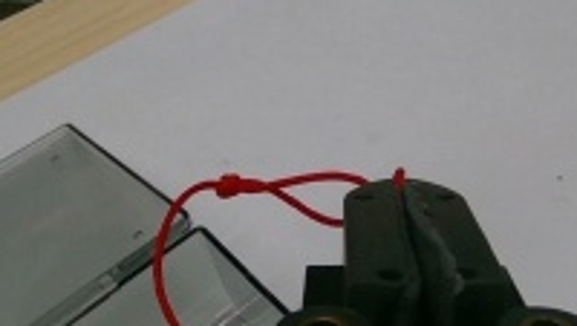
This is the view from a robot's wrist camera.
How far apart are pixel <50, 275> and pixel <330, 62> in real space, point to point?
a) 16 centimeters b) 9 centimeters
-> a)
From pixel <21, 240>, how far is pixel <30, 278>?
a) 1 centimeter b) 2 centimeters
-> b)
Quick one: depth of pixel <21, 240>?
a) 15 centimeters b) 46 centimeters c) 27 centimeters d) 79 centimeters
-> c)
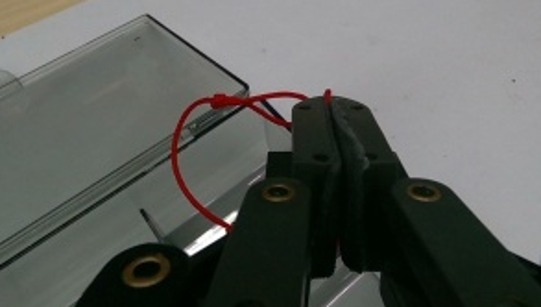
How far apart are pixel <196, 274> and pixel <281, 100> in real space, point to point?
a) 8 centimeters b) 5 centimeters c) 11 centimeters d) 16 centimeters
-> d)
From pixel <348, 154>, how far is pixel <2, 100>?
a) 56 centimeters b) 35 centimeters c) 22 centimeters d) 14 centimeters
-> c)
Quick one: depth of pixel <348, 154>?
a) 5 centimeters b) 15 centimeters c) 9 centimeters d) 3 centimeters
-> c)
